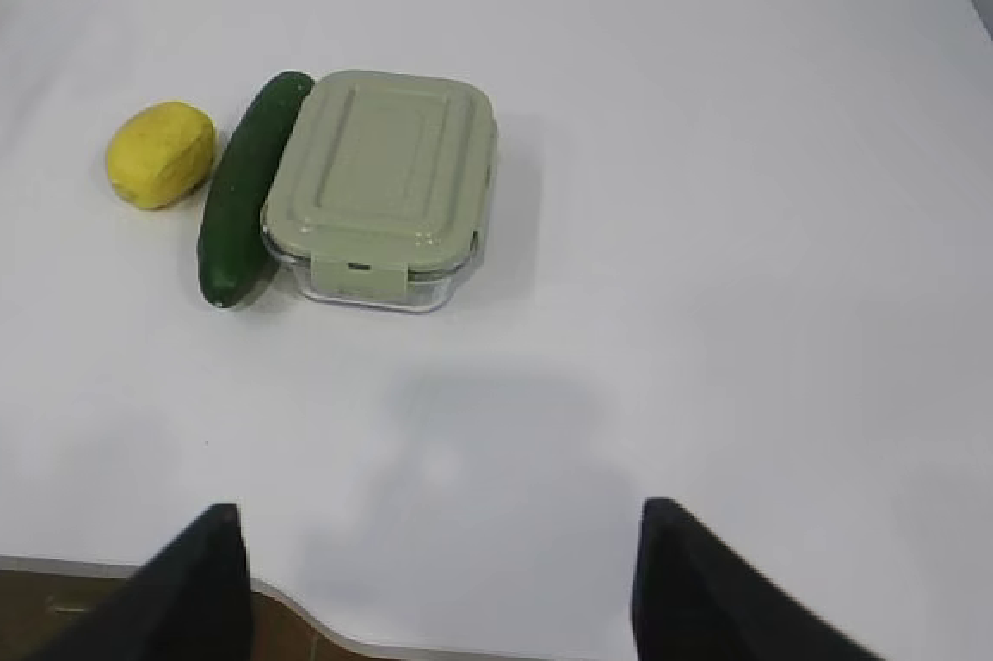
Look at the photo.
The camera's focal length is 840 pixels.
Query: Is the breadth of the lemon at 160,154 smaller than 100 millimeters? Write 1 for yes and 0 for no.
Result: 1
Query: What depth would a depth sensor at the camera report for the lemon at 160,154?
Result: 453 millimeters from the camera.
